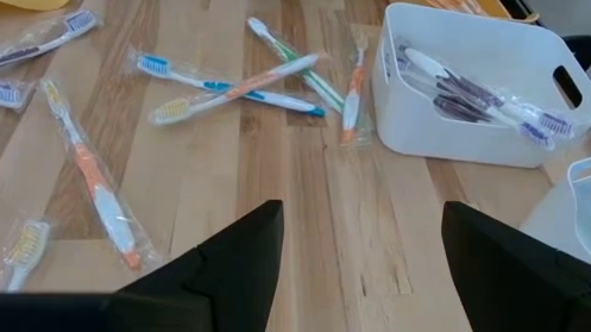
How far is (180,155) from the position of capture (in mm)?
333

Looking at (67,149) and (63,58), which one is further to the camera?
(63,58)

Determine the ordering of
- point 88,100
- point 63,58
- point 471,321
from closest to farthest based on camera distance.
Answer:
1. point 471,321
2. point 88,100
3. point 63,58

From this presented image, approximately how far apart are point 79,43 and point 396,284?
1.241 ft

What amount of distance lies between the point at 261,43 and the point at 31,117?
0.751 ft

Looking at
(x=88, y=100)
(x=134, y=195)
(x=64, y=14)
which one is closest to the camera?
(x=134, y=195)

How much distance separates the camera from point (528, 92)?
0.411 metres

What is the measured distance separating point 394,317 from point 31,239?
25.0 cm

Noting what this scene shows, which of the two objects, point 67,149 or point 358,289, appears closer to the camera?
point 358,289

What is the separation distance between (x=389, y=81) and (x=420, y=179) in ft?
0.307

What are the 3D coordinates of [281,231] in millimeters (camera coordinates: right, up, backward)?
(-3, -17, -102)

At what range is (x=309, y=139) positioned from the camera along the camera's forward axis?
1.182 ft

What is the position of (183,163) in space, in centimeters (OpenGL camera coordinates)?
(-9.1, 0.2, -32.8)

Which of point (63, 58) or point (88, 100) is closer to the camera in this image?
point (88, 100)

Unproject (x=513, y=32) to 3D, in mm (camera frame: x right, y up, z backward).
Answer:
(233, 142, -389)

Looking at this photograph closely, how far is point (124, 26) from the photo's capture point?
42.4 cm

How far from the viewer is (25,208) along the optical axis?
11.39 inches

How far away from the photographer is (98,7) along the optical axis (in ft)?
1.438

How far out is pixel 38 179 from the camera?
30.4cm

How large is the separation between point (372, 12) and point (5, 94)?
41.5cm

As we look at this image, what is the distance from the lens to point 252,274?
0.079 m

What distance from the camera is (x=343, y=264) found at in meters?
0.291

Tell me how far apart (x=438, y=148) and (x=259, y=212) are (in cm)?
28.8
